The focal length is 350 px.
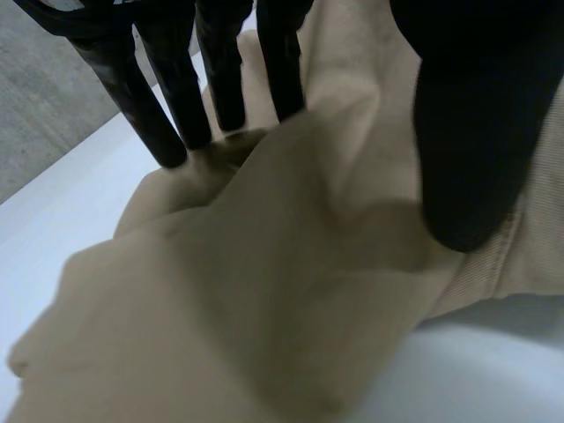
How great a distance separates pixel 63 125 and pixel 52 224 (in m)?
0.200

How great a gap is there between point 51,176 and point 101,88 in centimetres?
16.7

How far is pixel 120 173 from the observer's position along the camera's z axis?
462mm

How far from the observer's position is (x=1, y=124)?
48.5cm

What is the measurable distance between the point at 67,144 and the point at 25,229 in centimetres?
17.6

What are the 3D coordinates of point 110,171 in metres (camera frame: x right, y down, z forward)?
(-0.236, -0.059, 0.472)

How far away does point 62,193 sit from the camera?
1.527 feet

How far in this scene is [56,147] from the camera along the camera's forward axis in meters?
0.537

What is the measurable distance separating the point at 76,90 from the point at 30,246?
0.273 meters

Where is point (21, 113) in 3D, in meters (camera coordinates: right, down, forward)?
(-0.379, -0.147, 0.498)

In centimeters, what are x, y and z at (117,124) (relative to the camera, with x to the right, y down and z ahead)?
(-26.9, -14.7, 56.1)

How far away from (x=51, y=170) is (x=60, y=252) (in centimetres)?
20.9

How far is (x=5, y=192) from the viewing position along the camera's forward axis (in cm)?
50.2

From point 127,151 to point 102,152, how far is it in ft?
0.157

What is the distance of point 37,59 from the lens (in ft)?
1.634

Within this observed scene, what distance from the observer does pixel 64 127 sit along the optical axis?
53.8 centimetres

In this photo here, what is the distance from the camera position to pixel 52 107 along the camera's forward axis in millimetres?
522

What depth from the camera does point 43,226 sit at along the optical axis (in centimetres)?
42.2
